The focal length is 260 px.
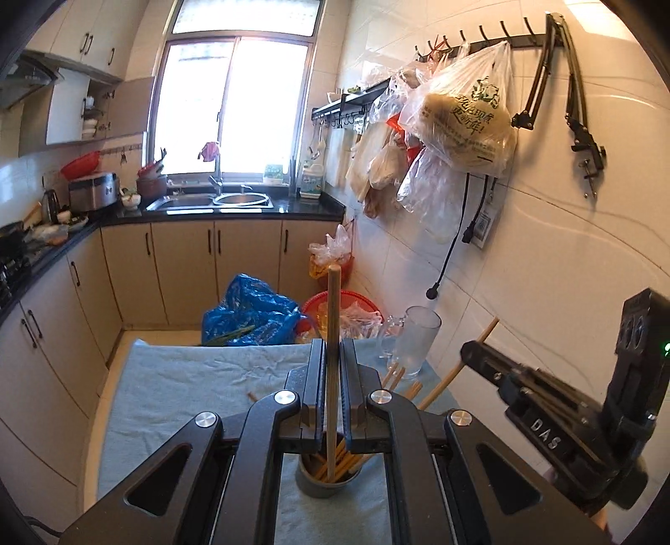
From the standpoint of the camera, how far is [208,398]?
401mm

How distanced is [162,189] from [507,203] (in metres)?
1.81

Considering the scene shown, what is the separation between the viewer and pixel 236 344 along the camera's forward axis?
27.16 inches

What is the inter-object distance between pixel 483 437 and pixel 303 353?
1.753ft

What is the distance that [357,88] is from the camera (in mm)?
881

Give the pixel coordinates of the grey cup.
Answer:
[329,482]

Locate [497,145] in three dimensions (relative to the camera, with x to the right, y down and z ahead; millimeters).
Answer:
(333, -272, 391)

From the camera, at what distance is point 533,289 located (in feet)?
1.41

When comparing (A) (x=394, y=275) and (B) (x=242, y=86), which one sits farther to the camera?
(B) (x=242, y=86)

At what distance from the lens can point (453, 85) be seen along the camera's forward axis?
0.36m

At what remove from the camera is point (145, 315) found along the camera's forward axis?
131.3 cm

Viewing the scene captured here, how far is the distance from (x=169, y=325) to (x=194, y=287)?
359mm

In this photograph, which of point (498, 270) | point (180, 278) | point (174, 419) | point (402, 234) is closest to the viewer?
point (174, 419)

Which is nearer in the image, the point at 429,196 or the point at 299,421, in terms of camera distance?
the point at 299,421

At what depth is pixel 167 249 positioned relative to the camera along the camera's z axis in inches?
46.60

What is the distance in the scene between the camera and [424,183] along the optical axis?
0.60m

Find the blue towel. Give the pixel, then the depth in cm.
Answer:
(189,377), 42.8 cm

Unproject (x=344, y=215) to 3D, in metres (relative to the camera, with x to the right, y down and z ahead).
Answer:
(0.064, -0.360, 1.415)

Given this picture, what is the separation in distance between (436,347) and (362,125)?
3.477ft
